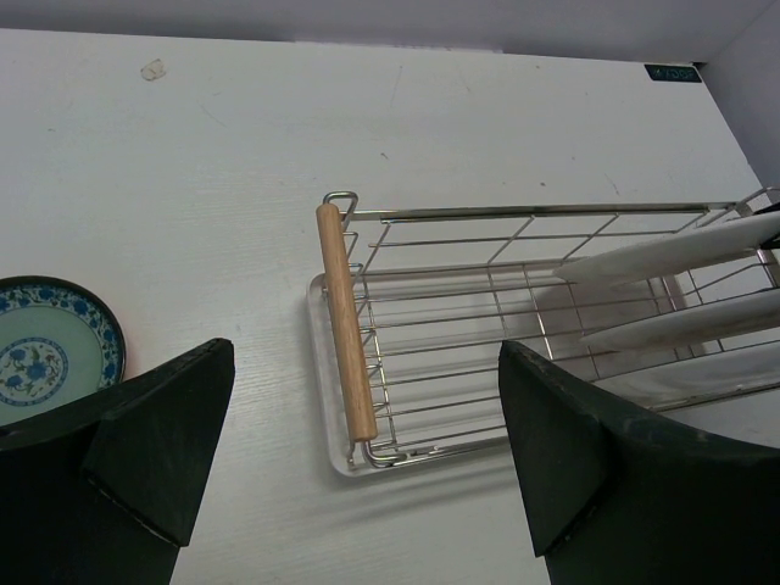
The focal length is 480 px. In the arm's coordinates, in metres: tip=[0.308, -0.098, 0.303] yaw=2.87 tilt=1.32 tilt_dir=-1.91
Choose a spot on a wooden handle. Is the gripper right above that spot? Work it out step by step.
Wooden handle: pixel (361, 421)
Where the gripper would land: (282, 452)
Gap right in the picture ≈ 0.025 m
Gap up in the picture ≈ -0.001 m
Picture right, in the arm's axes = (cos(yaw), sin(yaw)) = (cos(2.87), sin(2.87)) = (-0.963, 0.268)
Picture up, in the arm's axes = (-sin(yaw), cos(yaw)) = (-0.268, -0.963)
Move = gap right · picture right + gap up · picture up = 0.025 · (-0.963, 0.268) + (-0.001) · (-0.268, -0.963) = (-0.024, 0.008) m
Goal = tip + move = (0.308, -0.098) + (-0.024, 0.008) = (0.284, -0.090) m
Distance to move = √((-0.024)² + 0.008²) = 0.025 m
Lined up (within 0.02 m)? 0.025 ≥ 0.02, so no
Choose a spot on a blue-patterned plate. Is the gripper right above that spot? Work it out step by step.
Blue-patterned plate: pixel (61, 338)
Where the gripper would land: (282, 452)
Gap right in the picture ≈ -0.184 m
Gap up in the picture ≈ 0.078 m
Picture right, in the arm's axes = (cos(yaw), sin(yaw)) = (cos(2.87), sin(2.87)) = (-0.963, 0.268)
Picture up, in the arm's axes = (-sin(yaw), cos(yaw)) = (-0.268, -0.963)
Move = gap right · picture right + gap up · picture up = -0.184 · (-0.963, 0.268) + 0.078 · (-0.268, -0.963) = (0.156, -0.124) m
Goal = tip + move = (0.308, -0.098) + (0.156, -0.124) = (0.464, -0.222) m
Distance to move = √(0.156² + (-0.124)²) = 0.199 m
Lined up (within 0.02 m)? 0.199 ≥ 0.02, so no
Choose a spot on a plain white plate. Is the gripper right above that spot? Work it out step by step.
Plain white plate: pixel (735, 371)
Where the gripper would land: (282, 452)
Gap right in the picture ≈ 0.279 m
Gap up in the picture ≈ 0.041 m
Picture right, in the arm's axes = (cos(yaw), sin(yaw)) = (cos(2.87), sin(2.87)) = (-0.963, 0.268)
Picture up, in the arm's axes = (-sin(yaw), cos(yaw)) = (-0.268, -0.963)
Move = gap right · picture right + gap up · picture up = 0.279 · (-0.963, 0.268) + 0.041 · (-0.268, -0.963) = (-0.280, 0.035) m
Goal = tip + move = (0.308, -0.098) + (-0.280, 0.035) = (0.028, -0.063) m
Distance to move = √((-0.280)² + 0.035²) = 0.282 m
Lined up (within 0.02 m)? 0.282 ≥ 0.02, so no
